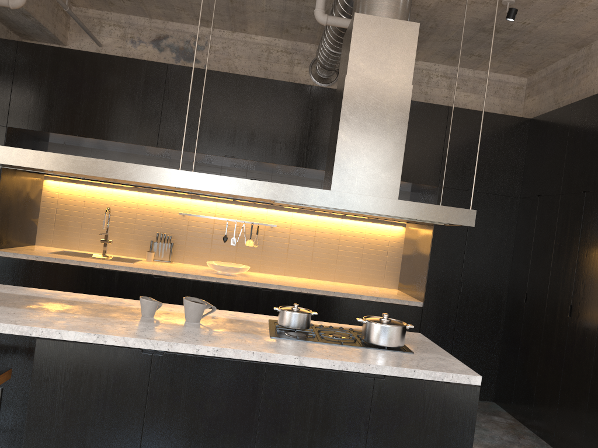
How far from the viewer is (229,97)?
17.1ft

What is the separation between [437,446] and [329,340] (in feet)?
2.57

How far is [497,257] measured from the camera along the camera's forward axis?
5.45 meters

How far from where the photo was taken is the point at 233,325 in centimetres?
304

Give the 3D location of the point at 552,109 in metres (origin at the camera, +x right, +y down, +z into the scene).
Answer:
(2.85, -1.29, 5.82)

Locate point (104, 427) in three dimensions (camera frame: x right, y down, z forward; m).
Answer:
(-0.92, 0.97, 2.46)

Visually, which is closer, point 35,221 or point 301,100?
point 301,100

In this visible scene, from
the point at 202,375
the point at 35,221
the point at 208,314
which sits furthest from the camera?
the point at 35,221

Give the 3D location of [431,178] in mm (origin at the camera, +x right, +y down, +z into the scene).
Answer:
(1382, -477, 5387)

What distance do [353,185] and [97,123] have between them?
3.33 meters

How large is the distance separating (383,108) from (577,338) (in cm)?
277

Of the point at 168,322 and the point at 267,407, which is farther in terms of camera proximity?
the point at 168,322

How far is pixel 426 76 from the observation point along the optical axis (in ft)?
21.1

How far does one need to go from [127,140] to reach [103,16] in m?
1.99

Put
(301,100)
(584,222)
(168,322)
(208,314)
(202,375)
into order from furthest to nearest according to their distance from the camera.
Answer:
(301,100), (584,222), (208,314), (168,322), (202,375)

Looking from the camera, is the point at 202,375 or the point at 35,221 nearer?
the point at 202,375

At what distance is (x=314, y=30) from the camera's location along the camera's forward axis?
230 inches

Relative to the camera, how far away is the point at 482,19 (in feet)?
16.5

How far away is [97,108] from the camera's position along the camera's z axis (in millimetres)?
5125

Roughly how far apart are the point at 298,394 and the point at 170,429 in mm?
635

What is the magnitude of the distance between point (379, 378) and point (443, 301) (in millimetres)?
3043

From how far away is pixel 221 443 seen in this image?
2505 mm

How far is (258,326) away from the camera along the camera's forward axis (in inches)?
122
